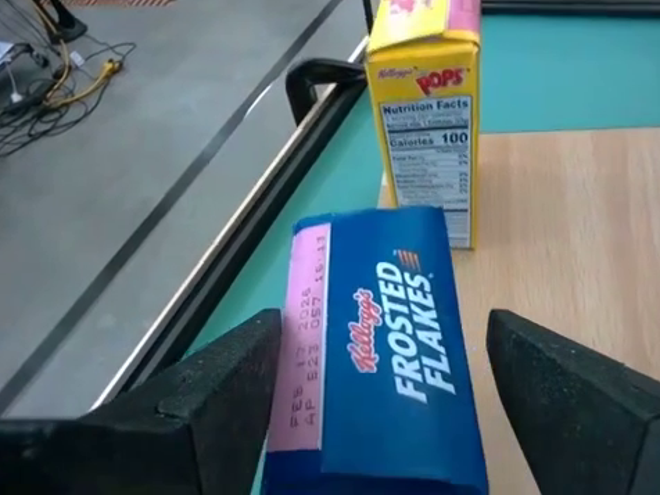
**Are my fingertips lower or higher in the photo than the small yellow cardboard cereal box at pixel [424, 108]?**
lower

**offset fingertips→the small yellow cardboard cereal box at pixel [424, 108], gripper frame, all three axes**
0.8in right / 1.9in up / 3.7in forward

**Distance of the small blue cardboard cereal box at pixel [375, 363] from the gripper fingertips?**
0.8in

